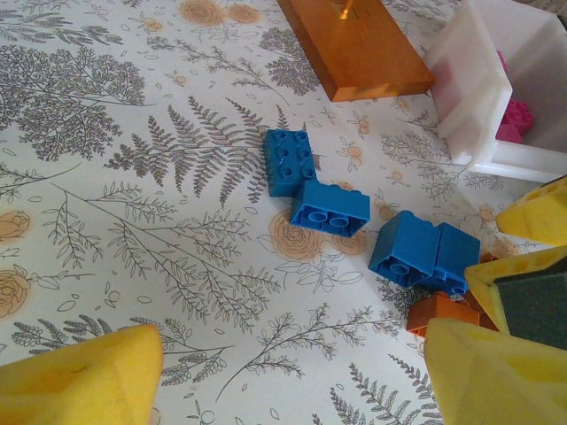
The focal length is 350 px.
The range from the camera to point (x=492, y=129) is 276 millimetres.
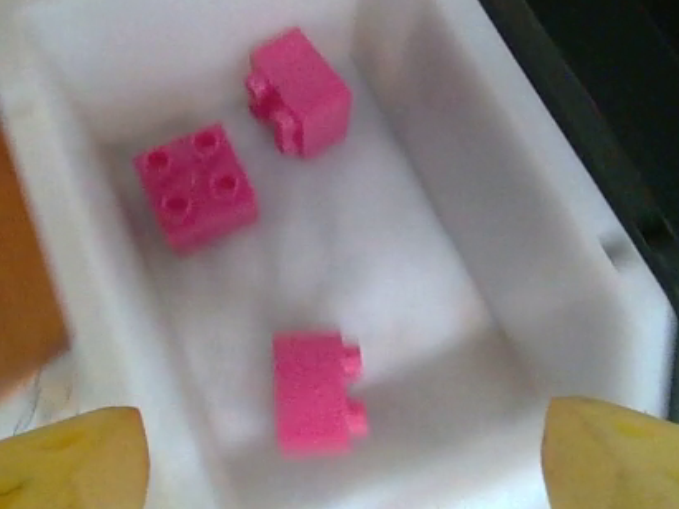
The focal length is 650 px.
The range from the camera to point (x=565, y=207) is 151 millimetres.
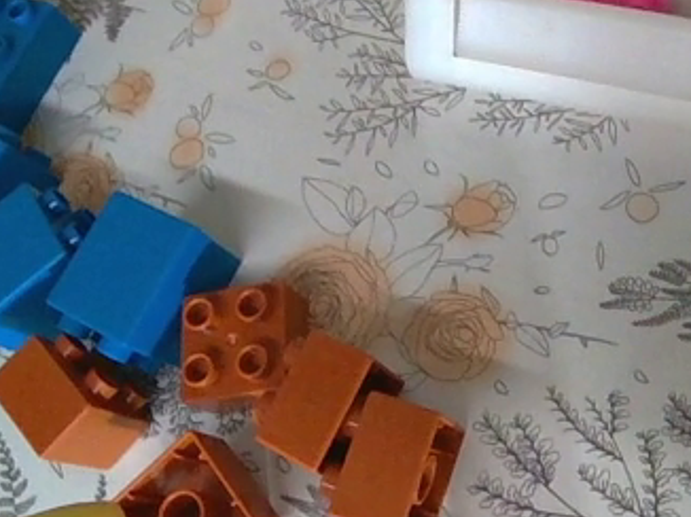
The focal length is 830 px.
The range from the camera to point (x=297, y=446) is 208 millimetres.
